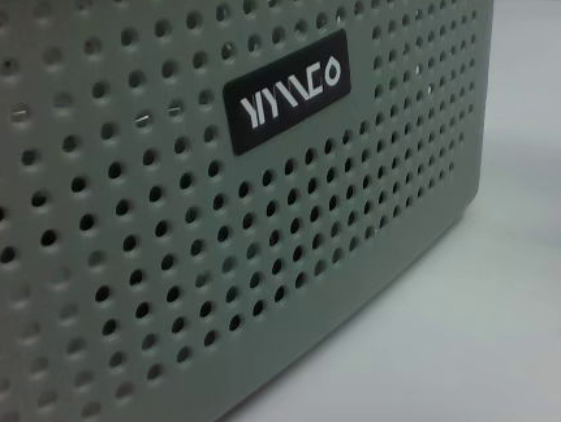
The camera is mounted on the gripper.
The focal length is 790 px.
Question: Please report the distance between the lens and the surface at (512, 314).
[1] 17.9 cm
[2] 30.7 cm
Answer: [2]

Question: For this image, determine the depth of the surface at (38, 416).
[1] 20.1 cm
[2] 14.1 cm
Answer: [1]

Question: Which is the far one, the surface at (284, 215) or the surface at (38, 266)?
[1] the surface at (284, 215)
[2] the surface at (38, 266)
Answer: [1]

Question: Please determine whether the surface at (362, 108) is closer to the camera than the surface at (129, 175).
[1] No
[2] Yes
Answer: [1]

Question: At what distance from the camera does the surface at (495, 156) appear?
[1] 28.3 cm
[2] 45.2 cm
[3] 115.2 cm
[4] 72.2 cm
Answer: [2]

